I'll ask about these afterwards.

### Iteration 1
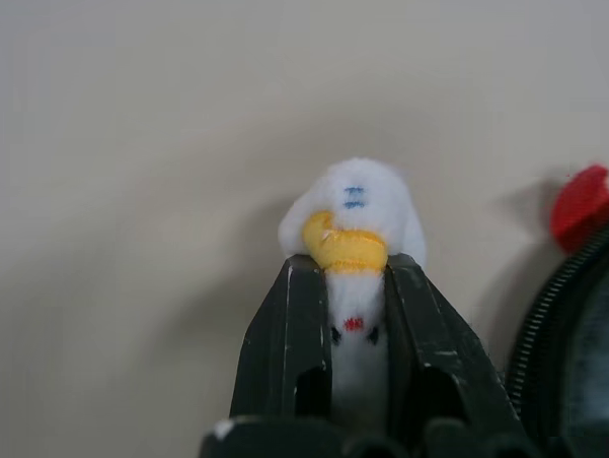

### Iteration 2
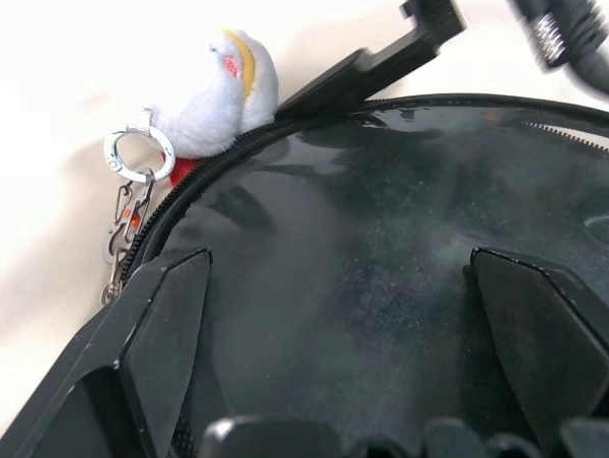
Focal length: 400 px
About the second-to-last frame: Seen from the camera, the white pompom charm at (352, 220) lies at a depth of 8 cm.
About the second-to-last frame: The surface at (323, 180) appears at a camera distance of 9 cm.
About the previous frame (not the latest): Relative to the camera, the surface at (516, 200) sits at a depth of 12 cm.
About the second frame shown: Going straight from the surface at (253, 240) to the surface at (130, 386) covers 6 cm.
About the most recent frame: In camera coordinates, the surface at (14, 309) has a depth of 12 cm.
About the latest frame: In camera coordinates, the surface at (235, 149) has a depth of 14 cm.
